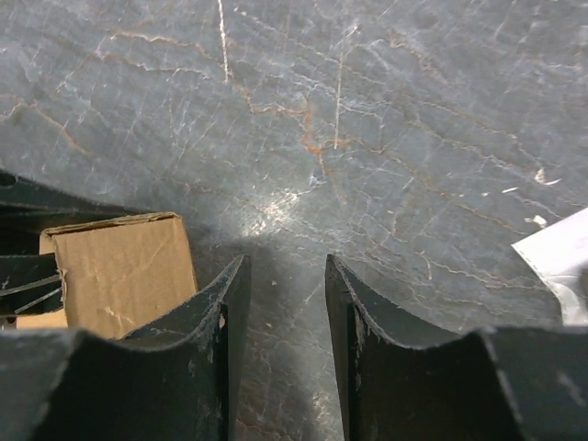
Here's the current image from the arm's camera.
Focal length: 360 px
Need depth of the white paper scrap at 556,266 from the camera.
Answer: 189mm
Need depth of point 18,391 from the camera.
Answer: 31mm
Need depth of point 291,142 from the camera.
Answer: 230mm
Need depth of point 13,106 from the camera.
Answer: 280mm
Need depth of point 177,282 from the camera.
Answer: 151mm
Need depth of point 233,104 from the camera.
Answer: 241mm
